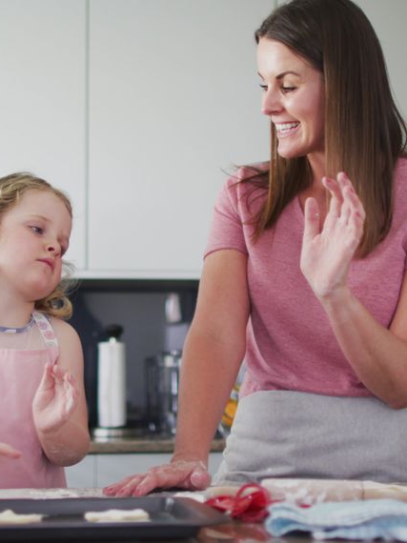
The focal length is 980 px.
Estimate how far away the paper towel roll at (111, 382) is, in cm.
300.6
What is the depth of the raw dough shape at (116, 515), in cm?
79.5
